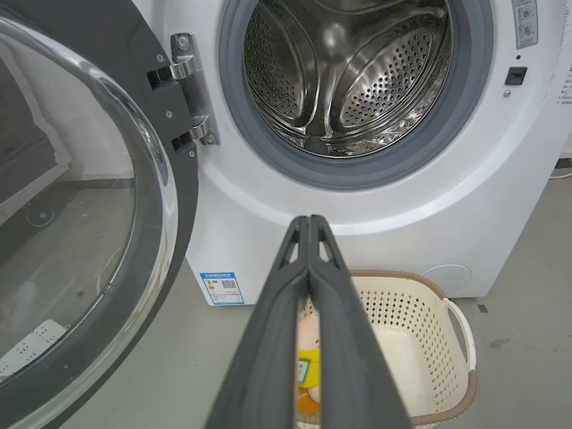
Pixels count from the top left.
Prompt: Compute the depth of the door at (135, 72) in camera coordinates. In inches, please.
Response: About 11.4 in

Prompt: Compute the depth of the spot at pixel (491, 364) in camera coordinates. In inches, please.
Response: About 20.2 in

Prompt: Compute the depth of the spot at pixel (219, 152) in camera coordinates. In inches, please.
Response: About 17.2 in

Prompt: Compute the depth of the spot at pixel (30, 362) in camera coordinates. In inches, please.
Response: About 11.0 in

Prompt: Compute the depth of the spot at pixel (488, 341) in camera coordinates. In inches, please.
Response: About 21.5 in

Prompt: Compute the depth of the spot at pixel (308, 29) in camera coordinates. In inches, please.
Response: About 25.0 in

